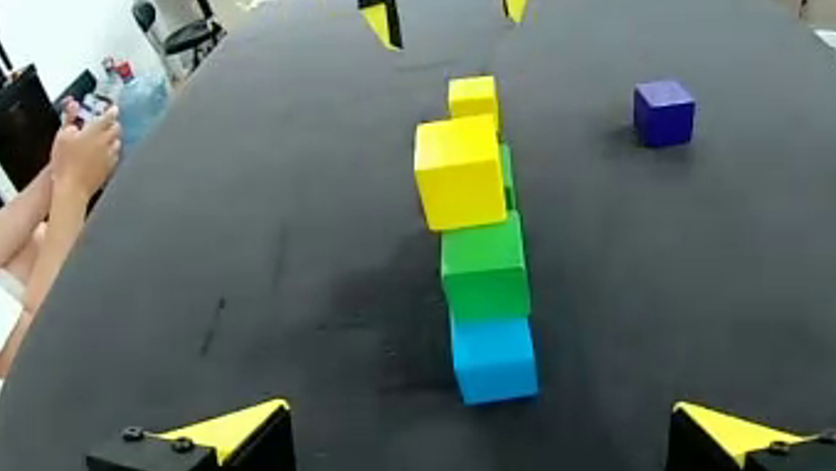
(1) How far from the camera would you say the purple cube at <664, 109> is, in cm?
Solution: 29.6 centimetres.
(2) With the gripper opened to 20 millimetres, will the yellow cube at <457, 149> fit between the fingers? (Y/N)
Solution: N.
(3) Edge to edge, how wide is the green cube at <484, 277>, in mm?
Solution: 30 millimetres.
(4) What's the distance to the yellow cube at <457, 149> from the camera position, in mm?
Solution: 186 millimetres.
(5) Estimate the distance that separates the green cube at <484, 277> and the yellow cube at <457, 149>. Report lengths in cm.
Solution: 4.7 centimetres.
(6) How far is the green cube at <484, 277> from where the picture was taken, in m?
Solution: 0.185 metres.
